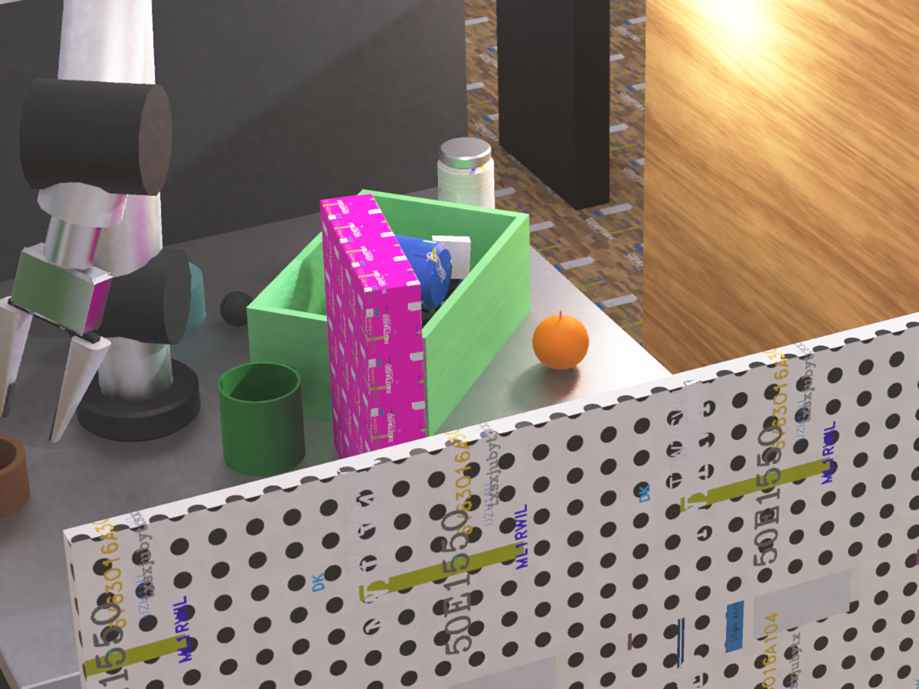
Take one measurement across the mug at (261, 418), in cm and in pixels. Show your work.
Actual size ≈ 8.2 cm
Opposite edges: (221, 422), (302, 415)
Size in the image = √((302 - 221)² + (422 - 415)²) = 81 px
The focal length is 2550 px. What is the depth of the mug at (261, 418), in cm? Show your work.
Distance from the camera = focal length · actual size / size in the image = 2550 · 8.2 / 81 = 258.1 cm
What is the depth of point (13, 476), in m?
2.505
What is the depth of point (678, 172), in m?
3.212
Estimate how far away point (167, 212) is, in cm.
301.3
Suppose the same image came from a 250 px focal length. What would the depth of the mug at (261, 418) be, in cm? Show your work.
Distance from the camera = focal length · actual size / size in the image = 250 · 8.2 / 81 = 25.3 cm
